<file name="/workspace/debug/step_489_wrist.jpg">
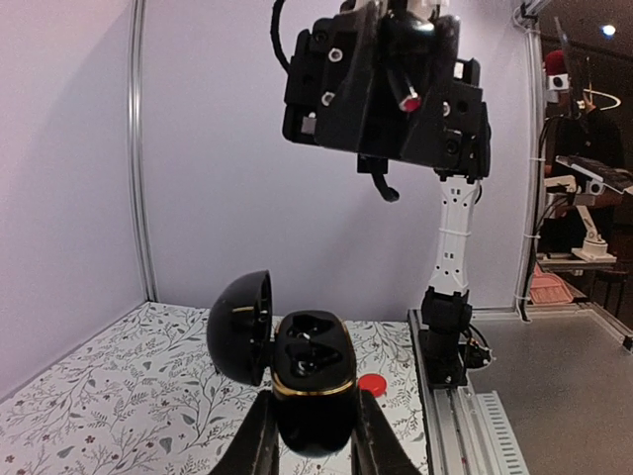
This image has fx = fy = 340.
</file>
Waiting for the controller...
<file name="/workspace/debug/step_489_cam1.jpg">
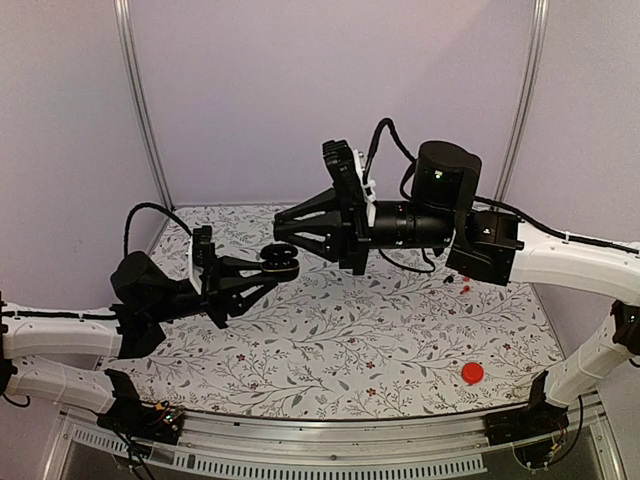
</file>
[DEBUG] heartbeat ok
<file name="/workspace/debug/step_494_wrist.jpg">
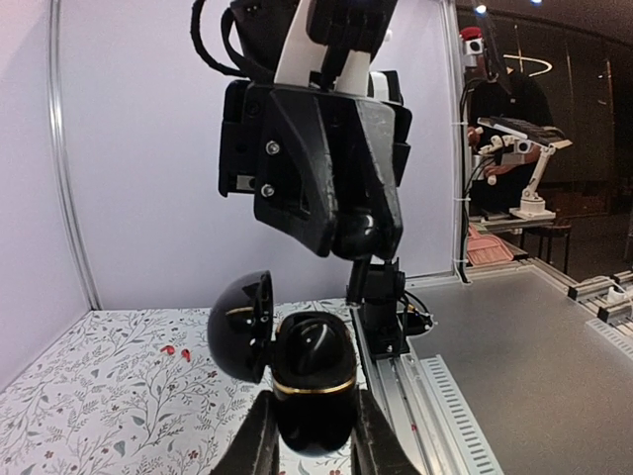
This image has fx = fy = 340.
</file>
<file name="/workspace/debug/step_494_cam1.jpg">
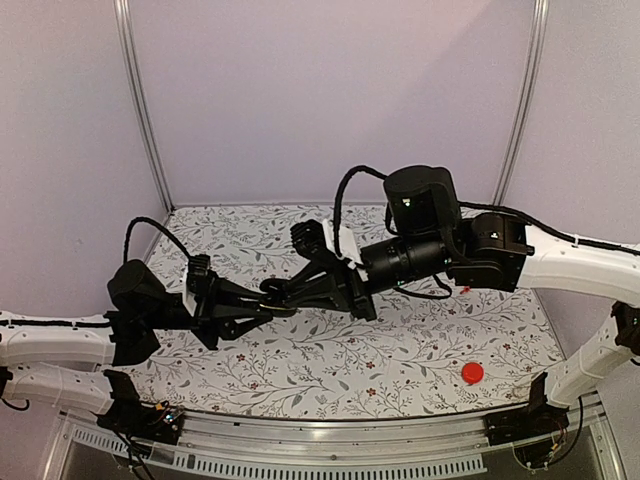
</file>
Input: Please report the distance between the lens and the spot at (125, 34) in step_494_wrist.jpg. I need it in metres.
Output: The spot at (125, 34) in step_494_wrist.jpg sits 0.659 m from the camera.
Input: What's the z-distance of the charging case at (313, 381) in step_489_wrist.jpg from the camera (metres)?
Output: Along the camera's viewing axis, the charging case at (313, 381) in step_489_wrist.jpg is 0.076 m out.
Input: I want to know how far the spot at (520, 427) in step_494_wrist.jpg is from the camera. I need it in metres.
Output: The depth of the spot at (520, 427) in step_494_wrist.jpg is 0.332 m.
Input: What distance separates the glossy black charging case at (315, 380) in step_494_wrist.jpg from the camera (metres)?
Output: The photo places the glossy black charging case at (315, 380) in step_494_wrist.jpg at a depth of 0.073 m.
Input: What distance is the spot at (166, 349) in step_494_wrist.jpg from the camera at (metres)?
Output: Measured from the camera, the spot at (166, 349) in step_494_wrist.jpg is 0.588 m away.
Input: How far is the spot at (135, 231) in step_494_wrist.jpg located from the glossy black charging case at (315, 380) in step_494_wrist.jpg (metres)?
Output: The Euclidean distance from the spot at (135, 231) in step_494_wrist.jpg to the glossy black charging case at (315, 380) in step_494_wrist.jpg measures 0.856 m.
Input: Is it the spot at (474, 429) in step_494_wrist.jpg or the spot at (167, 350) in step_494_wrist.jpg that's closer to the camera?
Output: Of the spot at (474, 429) in step_494_wrist.jpg and the spot at (167, 350) in step_494_wrist.jpg, the one in front from the camera's view is the spot at (474, 429) in step_494_wrist.jpg.
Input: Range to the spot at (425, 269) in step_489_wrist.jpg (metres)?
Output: The spot at (425, 269) in step_489_wrist.jpg has a depth from the camera of 0.775 m.
